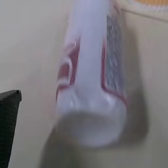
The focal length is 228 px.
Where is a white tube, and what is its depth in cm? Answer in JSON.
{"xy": [94, 72], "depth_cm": 11.1}
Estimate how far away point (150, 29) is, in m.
0.193
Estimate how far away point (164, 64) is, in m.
0.160
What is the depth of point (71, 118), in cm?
10.6
